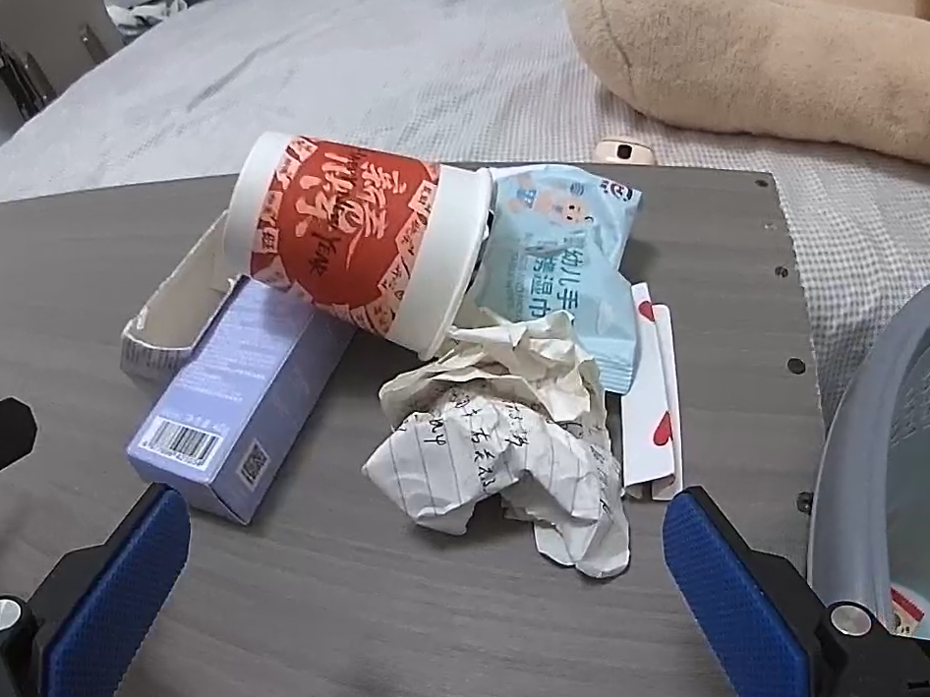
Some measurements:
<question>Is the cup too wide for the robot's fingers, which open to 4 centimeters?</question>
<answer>Yes.</answer>
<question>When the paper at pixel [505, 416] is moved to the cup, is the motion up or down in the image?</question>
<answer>Up.</answer>
